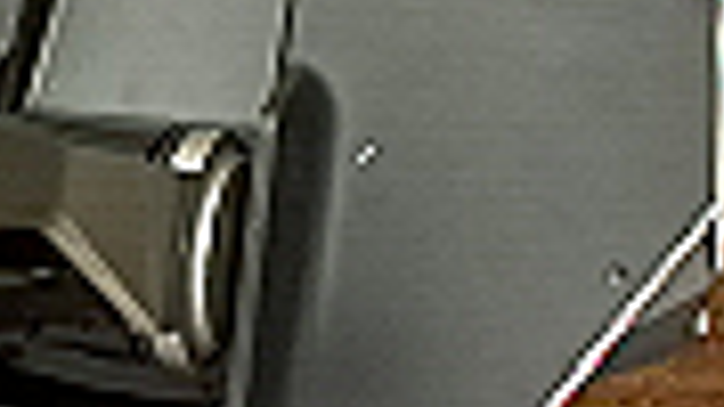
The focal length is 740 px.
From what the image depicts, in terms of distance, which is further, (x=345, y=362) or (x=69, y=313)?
(x=345, y=362)

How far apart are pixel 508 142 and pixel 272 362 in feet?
0.573

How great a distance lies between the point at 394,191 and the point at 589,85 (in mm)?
117

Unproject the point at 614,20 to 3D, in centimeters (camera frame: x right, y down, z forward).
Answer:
(13.4, -10.0, 41.9)

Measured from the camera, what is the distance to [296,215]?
415mm

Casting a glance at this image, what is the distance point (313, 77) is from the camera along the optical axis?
430 mm

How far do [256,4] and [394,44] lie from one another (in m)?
0.108

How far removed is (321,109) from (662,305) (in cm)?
20.2

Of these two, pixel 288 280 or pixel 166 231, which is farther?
pixel 288 280

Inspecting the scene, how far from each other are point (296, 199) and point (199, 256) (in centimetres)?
9.4

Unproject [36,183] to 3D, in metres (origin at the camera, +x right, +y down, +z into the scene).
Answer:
(-0.110, -0.007, 0.236)

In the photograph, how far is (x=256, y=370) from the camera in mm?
398

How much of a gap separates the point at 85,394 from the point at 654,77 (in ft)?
1.175

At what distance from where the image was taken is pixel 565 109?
414 millimetres

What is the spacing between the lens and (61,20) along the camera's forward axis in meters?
0.494

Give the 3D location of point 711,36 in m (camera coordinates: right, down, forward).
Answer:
(0.179, -0.088, 0.412)

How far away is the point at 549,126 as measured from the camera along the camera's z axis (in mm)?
414

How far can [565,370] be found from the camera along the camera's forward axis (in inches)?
15.50

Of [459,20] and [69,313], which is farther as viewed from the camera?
[459,20]

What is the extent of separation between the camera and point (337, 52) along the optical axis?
431 millimetres

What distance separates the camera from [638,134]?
0.407 m
